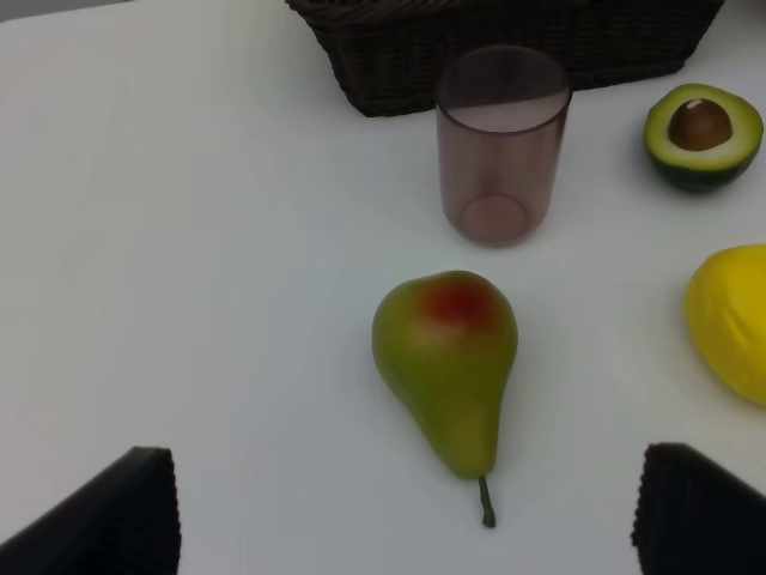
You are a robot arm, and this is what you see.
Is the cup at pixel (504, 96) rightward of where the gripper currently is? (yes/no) Yes.
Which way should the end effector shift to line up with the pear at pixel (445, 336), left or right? Right for the pear at pixel (445, 336).
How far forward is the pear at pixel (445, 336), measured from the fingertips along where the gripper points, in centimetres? Looks like 19.8 centimetres.
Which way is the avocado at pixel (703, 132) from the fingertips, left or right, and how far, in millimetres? Best guess: 176 millimetres to the right.
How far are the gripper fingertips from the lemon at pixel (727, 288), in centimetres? Something like 27.9 centimetres.
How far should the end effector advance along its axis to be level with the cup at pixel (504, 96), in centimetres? 29.9 centimetres in the pointing direction.
